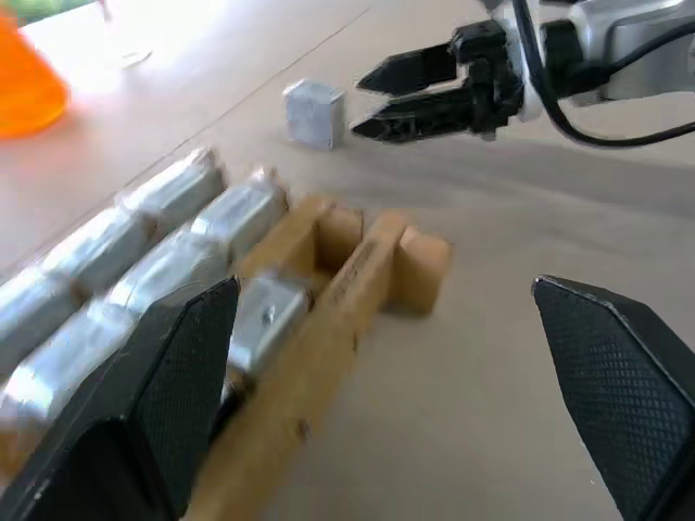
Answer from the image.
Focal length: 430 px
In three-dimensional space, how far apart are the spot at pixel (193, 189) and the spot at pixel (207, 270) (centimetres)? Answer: 6.4 centimetres
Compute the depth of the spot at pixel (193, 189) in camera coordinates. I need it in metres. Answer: 0.230 metres
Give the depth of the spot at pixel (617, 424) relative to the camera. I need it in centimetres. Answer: 7.1 centimetres
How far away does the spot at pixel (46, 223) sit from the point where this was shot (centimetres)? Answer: 27.4 centimetres
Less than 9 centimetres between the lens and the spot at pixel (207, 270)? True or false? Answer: false
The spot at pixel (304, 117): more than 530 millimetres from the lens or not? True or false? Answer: false
